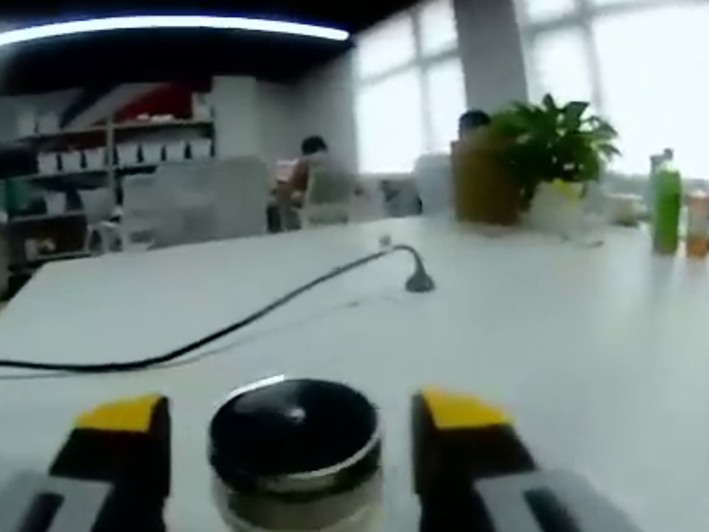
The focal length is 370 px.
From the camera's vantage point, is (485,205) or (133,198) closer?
(485,205)

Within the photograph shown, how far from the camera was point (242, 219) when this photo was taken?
1327 millimetres

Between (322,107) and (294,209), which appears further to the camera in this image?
(322,107)

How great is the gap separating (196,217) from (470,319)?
119.2cm

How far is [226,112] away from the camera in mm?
4528

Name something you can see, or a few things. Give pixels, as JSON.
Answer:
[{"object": "windows", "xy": [634, 49]}]

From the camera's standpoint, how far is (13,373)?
0.206 meters

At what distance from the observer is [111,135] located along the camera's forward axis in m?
3.599

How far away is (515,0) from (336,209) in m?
2.253

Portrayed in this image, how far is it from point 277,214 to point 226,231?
164.9 cm

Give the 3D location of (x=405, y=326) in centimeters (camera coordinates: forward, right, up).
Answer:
(35.9, 5.1, -6.0)

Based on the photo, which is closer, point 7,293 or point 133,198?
point 133,198

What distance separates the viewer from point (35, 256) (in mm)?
3233

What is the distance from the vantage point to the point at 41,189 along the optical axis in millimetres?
3234

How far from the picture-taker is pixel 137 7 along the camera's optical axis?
7.752 feet

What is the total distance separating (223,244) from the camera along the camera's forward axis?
0.869m

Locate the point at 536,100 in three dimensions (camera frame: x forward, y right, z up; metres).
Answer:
(2.310, 1.419, 1.180)

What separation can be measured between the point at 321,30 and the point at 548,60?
232.5 centimetres
